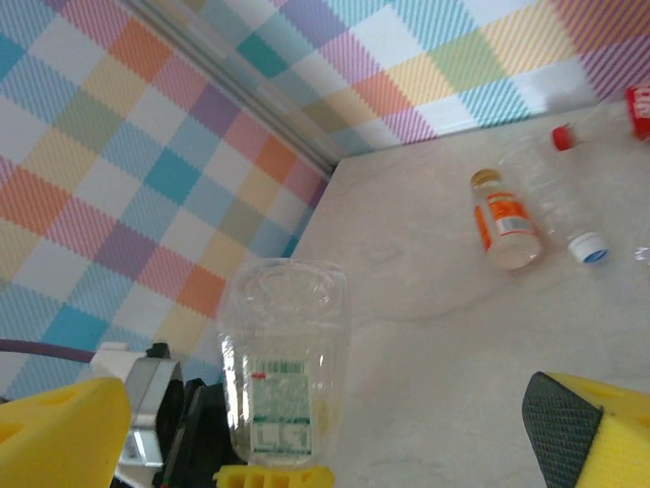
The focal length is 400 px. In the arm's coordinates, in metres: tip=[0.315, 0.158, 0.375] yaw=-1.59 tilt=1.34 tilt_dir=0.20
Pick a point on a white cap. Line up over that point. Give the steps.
White cap: at (587, 248)
Spot straight below the gripper: below the picture
Offset right in the picture ≈ 0.066 m
Offset up in the picture ≈ 0.247 m
Picture right, in the arm's axes = (cos(yaw), sin(yaw)) = (cos(-1.59), sin(-1.59)) = (-0.019, -1.000)
Picture up, in the arm's axes = (-sin(yaw), cos(yaw)) = (1.000, -0.019)
Move = offset right * picture right + offset up * picture up = 0.066 * (-0.019, -1.000) + 0.247 * (1.000, -0.019) = (0.246, -0.071) m
New position = tip + move = (0.315, 0.158) + (0.246, -0.071) = (0.561, 0.087) m
Distance to move = sqrt(0.246^2 + (-0.071)^2) = 0.256 m
Lined up to begin with (within 0.02 m)? 0.256 >= 0.02, so no
